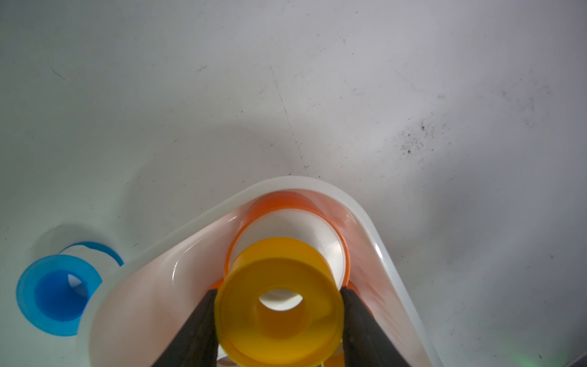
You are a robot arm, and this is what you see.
The camera is separated from the yellow roll near (x=277, y=340) by nine centimetres.
The image puts the spot at pixel (x=392, y=94) at a depth of seventeen centimetres.
From the viewpoint of this photo, the spot at pixel (x=192, y=357) is seven centimetres away.
The estimated distance from the blue-and-white roll near (x=55, y=294) to the spot at pixel (x=511, y=111) is thirty-eight centimetres.
The spot at pixel (x=294, y=96) has a depth from the camera of sixteen centimetres.
The 3D distance between the spot at pixel (x=525, y=56) and the yellow roll near (x=277, y=340) comes to twenty-eight centimetres.
In this photo, of the blue-and-white roll near (x=55, y=294) and the spot at pixel (x=511, y=111), the more distant one is the spot at pixel (x=511, y=111).
